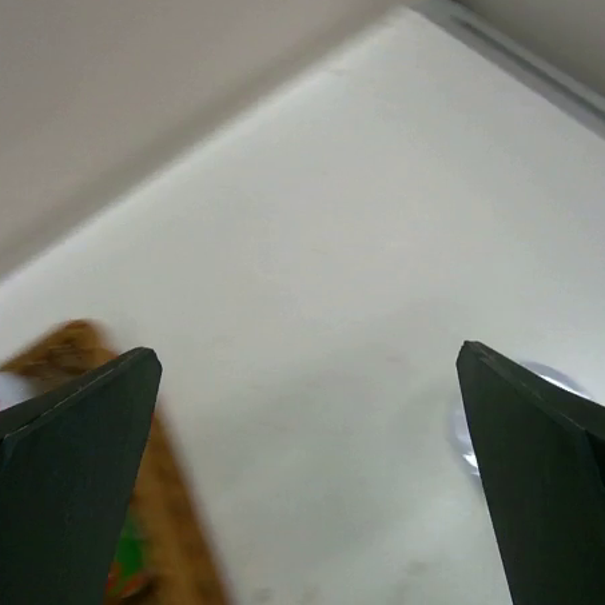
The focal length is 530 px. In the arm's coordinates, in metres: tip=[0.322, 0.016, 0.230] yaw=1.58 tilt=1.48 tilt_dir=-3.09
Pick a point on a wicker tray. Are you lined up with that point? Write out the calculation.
Wicker tray: pixel (186, 578)
Where the gripper would land if lowered straight down: (452, 505)
Offset right in the picture ≈ -0.138 m
Offset up in the picture ≈ -0.039 m
Picture right, in the arm's axes = (cos(yaw), sin(yaw)) = (cos(1.58), sin(1.58)) = (-0.009, 1.000)
Picture up, in the arm's axes = (-sin(yaw), cos(yaw)) = (-1.000, -0.009)
Move = offset right × picture right + offset up × picture up = -0.138 × (-0.009, 1.000) + (-0.039) × (-1.000, -0.009) = (0.040, -0.138) m
Goal = tip + move = (0.322, 0.016) + (0.040, -0.138) = (0.362, -0.122) m
Length of the move = √(0.040² + (-0.138)²) = 0.144 m
Lined up (within 0.02 m)? 0.144 ≥ 0.02, so no
